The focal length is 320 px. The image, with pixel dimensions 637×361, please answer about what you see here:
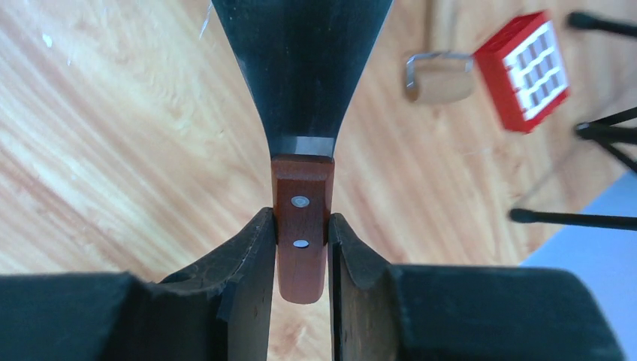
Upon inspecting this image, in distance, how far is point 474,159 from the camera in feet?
1.157

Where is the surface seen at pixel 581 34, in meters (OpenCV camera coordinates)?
(0.298, -0.161, 0.356)

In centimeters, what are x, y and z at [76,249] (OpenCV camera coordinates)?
(-18.1, 5.4, 24.2)

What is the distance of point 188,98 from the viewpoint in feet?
0.790

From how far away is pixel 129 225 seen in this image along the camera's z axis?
251mm

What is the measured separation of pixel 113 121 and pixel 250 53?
0.618 ft

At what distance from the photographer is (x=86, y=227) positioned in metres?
0.241

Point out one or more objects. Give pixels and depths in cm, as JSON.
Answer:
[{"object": "dark triangular-bladed scraper", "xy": [301, 68], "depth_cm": 9.1}]

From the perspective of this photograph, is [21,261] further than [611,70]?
No

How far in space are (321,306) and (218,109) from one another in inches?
8.73

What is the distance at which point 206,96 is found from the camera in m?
0.245

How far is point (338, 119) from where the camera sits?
10.3 cm

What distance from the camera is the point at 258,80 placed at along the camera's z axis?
94mm

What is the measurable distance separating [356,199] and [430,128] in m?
0.103

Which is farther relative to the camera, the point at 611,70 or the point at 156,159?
the point at 611,70

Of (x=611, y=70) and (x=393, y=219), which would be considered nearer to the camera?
(x=393, y=219)

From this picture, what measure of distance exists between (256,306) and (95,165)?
8.11 inches

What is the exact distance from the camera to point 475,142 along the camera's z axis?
0.346 m
